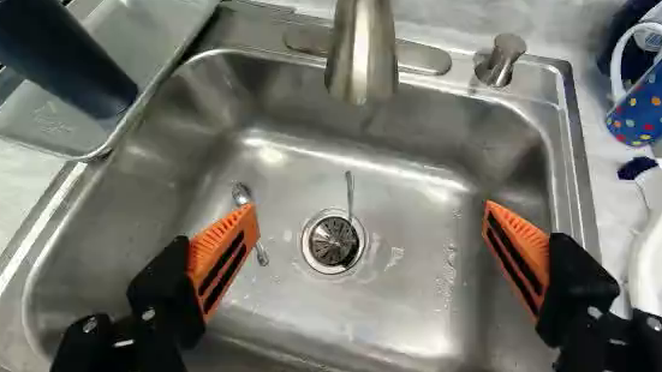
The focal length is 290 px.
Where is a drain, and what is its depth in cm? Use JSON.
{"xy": [331, 239], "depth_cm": 51.9}
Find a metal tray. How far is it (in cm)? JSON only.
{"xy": [142, 18], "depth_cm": 47.0}
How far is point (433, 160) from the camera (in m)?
0.544
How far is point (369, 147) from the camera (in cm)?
55.9
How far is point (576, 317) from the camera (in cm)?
10.3
